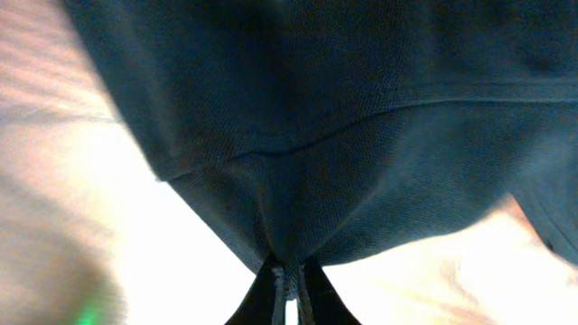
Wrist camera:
[request] Tell me the distance from the viewpoint to point x=100, y=122.
[reply] 14.2 cm or so.
[request] Tell me the distance from the viewpoint to point x=360, y=169.
[reply] 14.2 cm or so.
[request] Tell me the distance from the viewpoint to point x=398, y=32.
[reply] 13.0 cm or so.
[request] Tell me the distance from the viewpoint to point x=164, y=123.
[reply] 14.0 cm or so.
[request] Tell me the distance from the viewpoint to point x=72, y=69.
[reply] 13.1 cm or so.
[request] Tell me the distance from the viewpoint to point x=216, y=273.
[reply] 18.6 cm or so.
